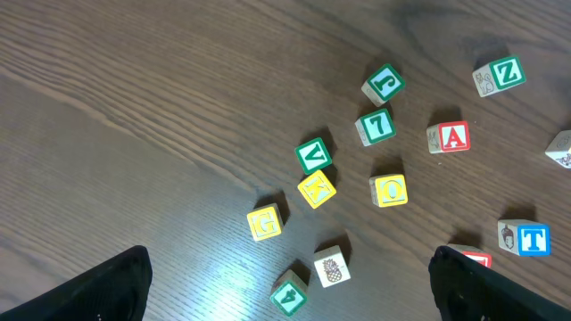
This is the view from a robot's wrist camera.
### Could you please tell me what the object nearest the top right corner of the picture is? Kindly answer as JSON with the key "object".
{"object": "letter block"}

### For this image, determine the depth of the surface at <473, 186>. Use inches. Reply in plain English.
The range from the camera to the surface at <473, 186> is 12.5in.

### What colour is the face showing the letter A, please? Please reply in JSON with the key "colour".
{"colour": "red"}

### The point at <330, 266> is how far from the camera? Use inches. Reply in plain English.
The point at <330, 266> has a depth from the camera of 11.7in.

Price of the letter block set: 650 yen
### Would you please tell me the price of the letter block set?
The letter block set costs 650 yen.

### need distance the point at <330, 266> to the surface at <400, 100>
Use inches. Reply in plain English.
The actual distance between the point at <330, 266> and the surface at <400, 100> is close to 7.8in.

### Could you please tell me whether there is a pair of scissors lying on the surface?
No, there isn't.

